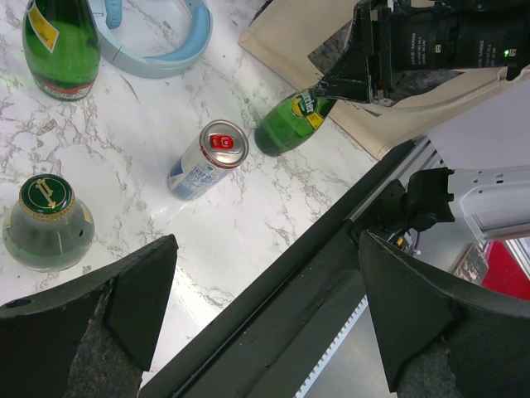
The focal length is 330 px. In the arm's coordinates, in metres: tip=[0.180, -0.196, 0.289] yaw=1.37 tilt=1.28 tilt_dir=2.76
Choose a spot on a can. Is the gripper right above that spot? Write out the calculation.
Can: at (219, 148)
Going straight down, the gripper lands at: (146, 287)
Offset right in the picture ~ 0.030 m
Offset up in the picture ~ 0.125 m
Picture right, in the arm's axes = (cos(yaw), sin(yaw)) = (cos(1.37), sin(1.37)) = (0.199, 0.980)
Picture up, in the arm's axes = (-sin(yaw), cos(yaw)) = (-0.980, 0.199)
Move = offset right * picture right + offset up * picture up = 0.030 * (0.199, 0.980) + 0.125 * (-0.980, 0.199) = (-0.117, 0.054) m
New position = tip + move = (0.180, -0.196) + (-0.117, 0.054) = (0.063, -0.142) m
Distance to move = sqrt((-0.117)**2 + 0.054**2) = 0.129 m
Lined up (within 0.02 m)? 0.129 >= 0.02, so no
